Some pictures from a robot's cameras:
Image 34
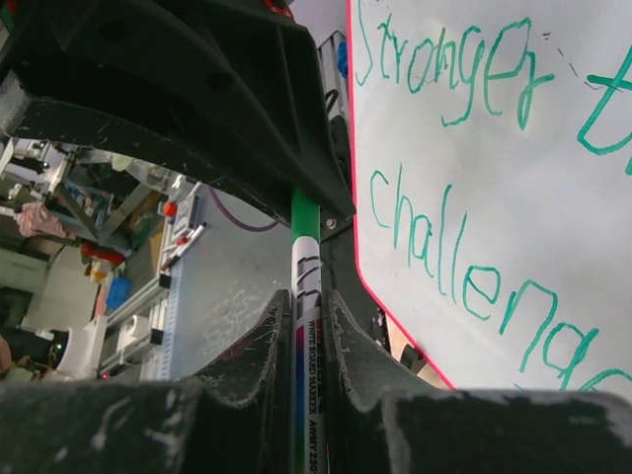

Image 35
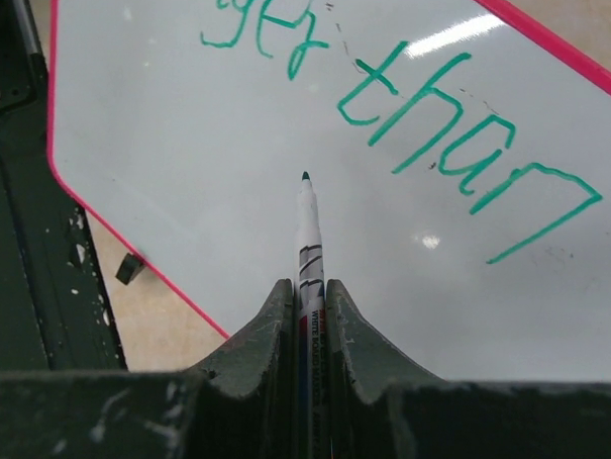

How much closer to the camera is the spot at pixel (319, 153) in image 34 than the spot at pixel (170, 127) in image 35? 11.3 cm
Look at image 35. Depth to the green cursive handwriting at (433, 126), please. 19.4 cm
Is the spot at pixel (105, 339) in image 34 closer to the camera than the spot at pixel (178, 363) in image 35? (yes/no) no
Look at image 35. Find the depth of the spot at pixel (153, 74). 27.5 cm
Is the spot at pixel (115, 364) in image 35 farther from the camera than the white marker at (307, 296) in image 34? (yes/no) yes
